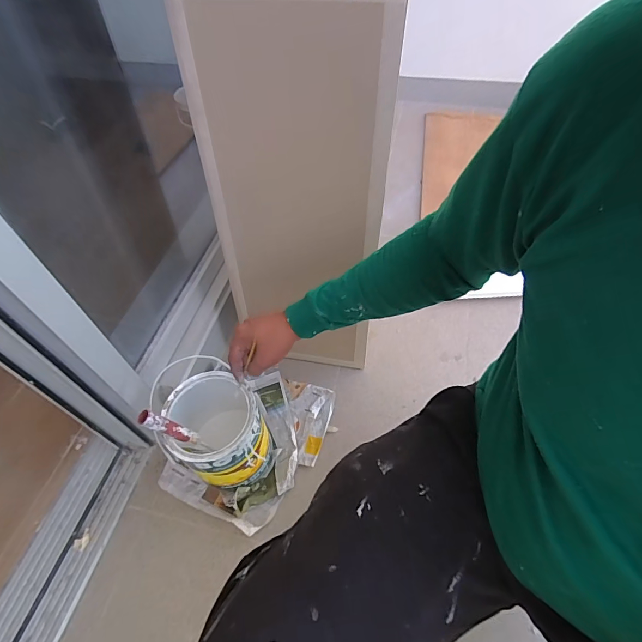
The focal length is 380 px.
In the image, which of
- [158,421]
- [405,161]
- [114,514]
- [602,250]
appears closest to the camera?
[602,250]

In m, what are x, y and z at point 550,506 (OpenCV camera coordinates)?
(0.174, 0.140, 0.291)

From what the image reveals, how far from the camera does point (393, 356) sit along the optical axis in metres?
0.970

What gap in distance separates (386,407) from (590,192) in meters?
0.733

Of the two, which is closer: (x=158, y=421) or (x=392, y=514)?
(x=392, y=514)

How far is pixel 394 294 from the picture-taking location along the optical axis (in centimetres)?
51.0

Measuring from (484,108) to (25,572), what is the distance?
2052mm

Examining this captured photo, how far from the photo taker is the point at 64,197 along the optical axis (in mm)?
1841

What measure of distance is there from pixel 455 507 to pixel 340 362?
594mm

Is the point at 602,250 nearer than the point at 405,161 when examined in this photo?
Yes

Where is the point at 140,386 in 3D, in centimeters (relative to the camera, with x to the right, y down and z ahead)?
(-34.0, 12.4, 72.7)

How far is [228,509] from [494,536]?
21.93 inches

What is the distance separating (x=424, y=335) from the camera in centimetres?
99.6

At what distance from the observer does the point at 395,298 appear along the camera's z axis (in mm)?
513

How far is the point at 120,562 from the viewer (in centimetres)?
72.7

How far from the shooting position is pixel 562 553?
0.949ft

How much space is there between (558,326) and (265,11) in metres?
0.496

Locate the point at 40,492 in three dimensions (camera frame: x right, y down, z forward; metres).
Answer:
(-0.565, 0.346, 0.773)

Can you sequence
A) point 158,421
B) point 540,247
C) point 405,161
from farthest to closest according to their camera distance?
point 405,161 > point 158,421 > point 540,247

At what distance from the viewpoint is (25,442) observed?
828mm

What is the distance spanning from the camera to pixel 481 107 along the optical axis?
163.5 cm

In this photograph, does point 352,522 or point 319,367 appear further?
point 319,367

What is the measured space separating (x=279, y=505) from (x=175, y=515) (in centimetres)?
21.1
